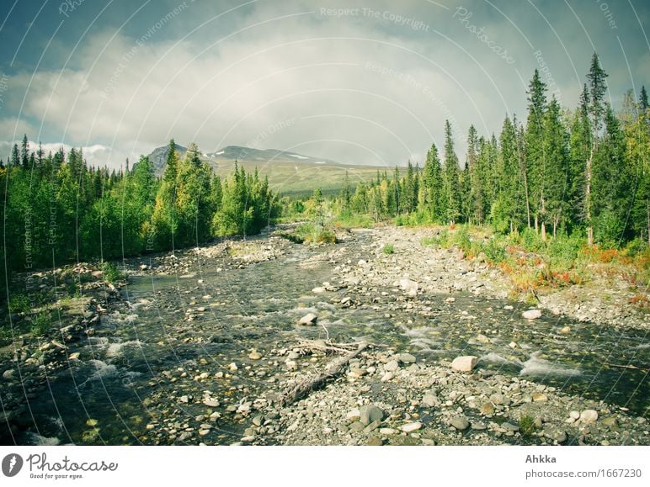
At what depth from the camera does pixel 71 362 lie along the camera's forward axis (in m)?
9.30

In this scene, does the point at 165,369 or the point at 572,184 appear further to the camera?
the point at 572,184

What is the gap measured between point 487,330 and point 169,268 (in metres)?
21.6

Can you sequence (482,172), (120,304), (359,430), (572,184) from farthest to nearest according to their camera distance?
(482,172) > (572,184) > (120,304) > (359,430)

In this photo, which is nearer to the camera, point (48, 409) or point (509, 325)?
point (48, 409)

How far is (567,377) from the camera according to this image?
8.15 m

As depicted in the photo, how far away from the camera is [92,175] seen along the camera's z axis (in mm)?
64414

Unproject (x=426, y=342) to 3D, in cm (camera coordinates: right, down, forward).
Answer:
(313, 308, 1049)

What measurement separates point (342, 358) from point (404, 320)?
4.30 metres

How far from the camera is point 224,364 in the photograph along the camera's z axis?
358 inches

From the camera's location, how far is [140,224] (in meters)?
32.5

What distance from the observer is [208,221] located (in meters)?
41.6

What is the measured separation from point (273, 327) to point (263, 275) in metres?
10.3

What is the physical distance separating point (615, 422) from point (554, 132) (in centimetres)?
2942

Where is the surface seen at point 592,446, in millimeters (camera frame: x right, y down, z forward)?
(4265, 3243, 5450)

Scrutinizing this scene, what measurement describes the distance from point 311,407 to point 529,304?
11606 millimetres

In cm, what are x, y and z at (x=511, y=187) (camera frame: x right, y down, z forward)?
(1921, -580, 3511)

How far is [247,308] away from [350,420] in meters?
9.20

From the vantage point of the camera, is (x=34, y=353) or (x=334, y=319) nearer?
(x=34, y=353)

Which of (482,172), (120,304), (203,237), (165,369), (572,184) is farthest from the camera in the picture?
(482,172)

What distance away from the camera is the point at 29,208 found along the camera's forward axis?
840 inches

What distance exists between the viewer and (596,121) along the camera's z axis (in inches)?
975

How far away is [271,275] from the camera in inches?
868
